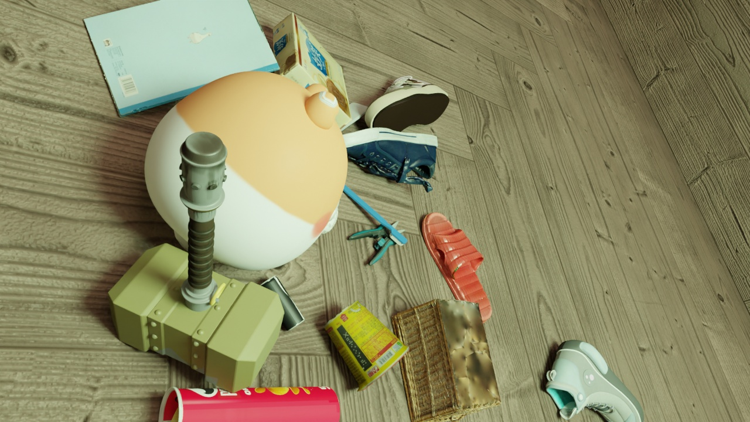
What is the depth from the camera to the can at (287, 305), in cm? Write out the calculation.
Edges: (266, 279), (295, 327)
Real size across the line of sight ≈ 8.4 cm
Apparent size = sqrt((295 - 266)^2 + (327 - 279)^2) = 56 px
Focal length ≈ 540 px
Depth = focal length * real size / apparent size = 540 * 8.4 / 56 = 81.0 cm
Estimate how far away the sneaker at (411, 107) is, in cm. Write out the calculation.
Edges: (364, 115), (448, 94)
Real size across the line of sight ≈ 19.2 cm
Apparent size = sqrt((448 - 364)^2 + (115 - 94)^2) = 87 px
Depth = focal length * real size / apparent size = 540 * 19.2 / 87 = 119.2 cm
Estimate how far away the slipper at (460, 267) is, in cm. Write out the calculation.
Edges: (428, 213), (488, 319)
Real size across the line of sight ≈ 24.8 cm
Apparent size = sqrt((488 - 428)^2 + (319 - 213)^2) = 122 px
Depth = focal length * real size / apparent size = 540 * 24.8 / 122 = 109.8 cm
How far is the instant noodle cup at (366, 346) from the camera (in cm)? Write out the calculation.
Edges: (337, 313), (384, 372)
Real size across the line of sight ≈ 11.8 cm
Apparent size = sqrt((384 - 337)^2 + (372 - 313)^2) = 75 px
Depth = focal length * real size / apparent size = 540 * 11.8 / 75 = 85.0 cm
